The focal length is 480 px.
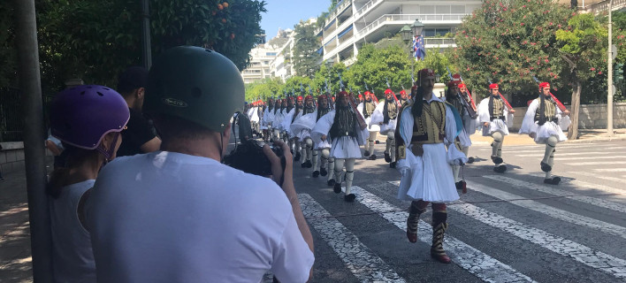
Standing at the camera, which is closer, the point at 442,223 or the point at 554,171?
the point at 442,223

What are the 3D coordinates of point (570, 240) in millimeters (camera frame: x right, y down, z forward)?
(2896, 1118, 5348)

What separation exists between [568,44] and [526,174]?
1301cm

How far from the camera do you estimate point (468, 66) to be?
26.0 metres

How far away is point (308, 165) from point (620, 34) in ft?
59.6

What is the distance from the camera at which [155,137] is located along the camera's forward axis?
2.87 meters

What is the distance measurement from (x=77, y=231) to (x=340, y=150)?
729 cm

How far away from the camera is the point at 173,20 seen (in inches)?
252

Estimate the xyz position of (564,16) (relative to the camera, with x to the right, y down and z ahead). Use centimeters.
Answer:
(1218, -606, 2305)

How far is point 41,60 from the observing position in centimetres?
1235

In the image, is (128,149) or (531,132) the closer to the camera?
(128,149)

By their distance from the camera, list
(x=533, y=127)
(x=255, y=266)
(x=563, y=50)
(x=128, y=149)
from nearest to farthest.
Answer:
(x=255, y=266) → (x=128, y=149) → (x=533, y=127) → (x=563, y=50)

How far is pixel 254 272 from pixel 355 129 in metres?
8.28

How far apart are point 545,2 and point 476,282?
2408 centimetres

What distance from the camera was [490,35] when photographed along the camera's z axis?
2491 centimetres

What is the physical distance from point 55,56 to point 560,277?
11210 mm

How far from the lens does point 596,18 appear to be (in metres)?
24.4

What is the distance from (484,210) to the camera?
7023 mm

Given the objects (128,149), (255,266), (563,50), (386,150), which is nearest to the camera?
(255,266)

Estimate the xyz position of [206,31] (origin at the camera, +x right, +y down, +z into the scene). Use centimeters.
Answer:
(-147, -152, 657)

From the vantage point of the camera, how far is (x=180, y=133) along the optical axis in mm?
1296

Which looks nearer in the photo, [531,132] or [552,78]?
[531,132]

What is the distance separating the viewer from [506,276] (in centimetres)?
425
